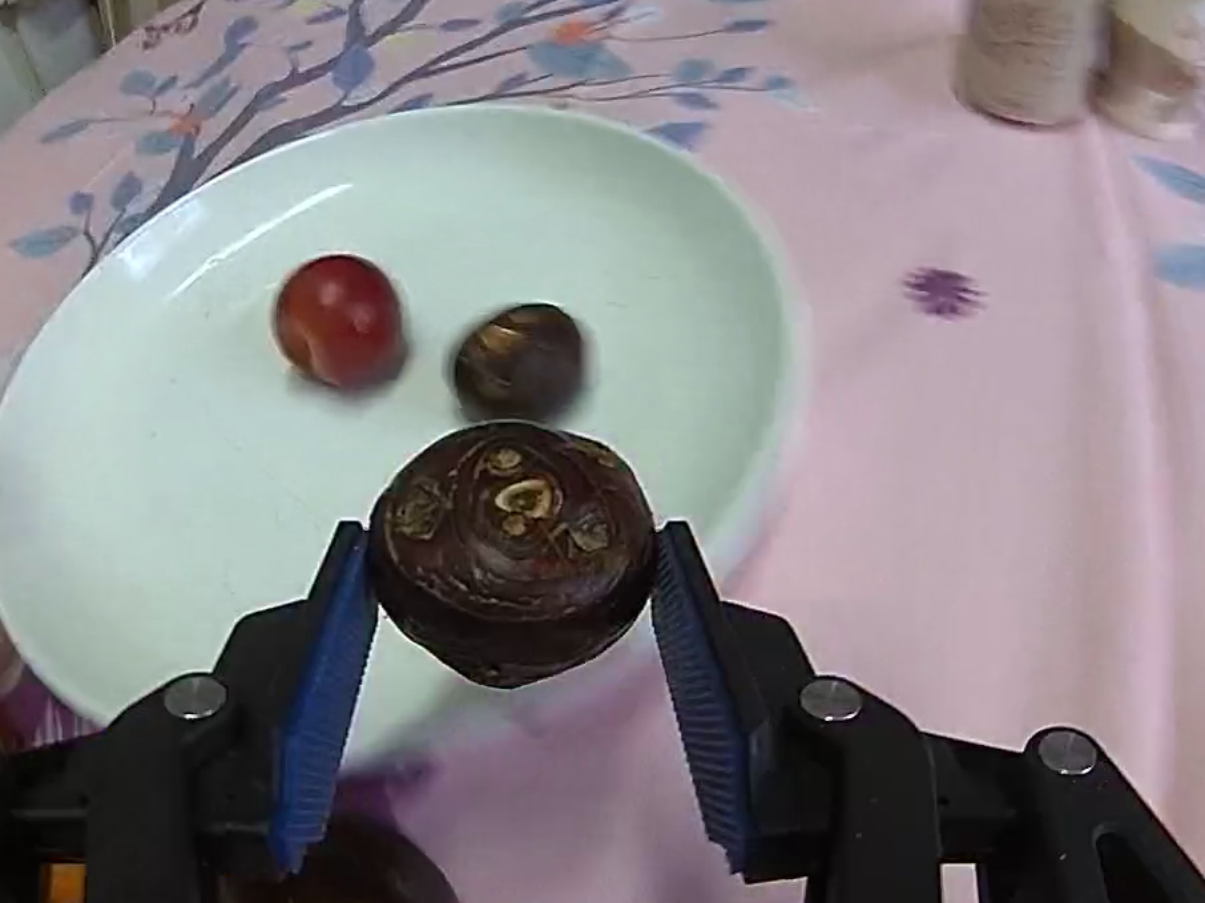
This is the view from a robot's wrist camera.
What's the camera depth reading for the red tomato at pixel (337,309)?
about 23.9 centimeters
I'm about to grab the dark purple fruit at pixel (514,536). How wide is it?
about 4.1 centimeters
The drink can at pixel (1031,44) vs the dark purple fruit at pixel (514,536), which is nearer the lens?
the dark purple fruit
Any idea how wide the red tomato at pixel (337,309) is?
about 4.0 centimeters
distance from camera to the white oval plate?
about 24.4 centimeters
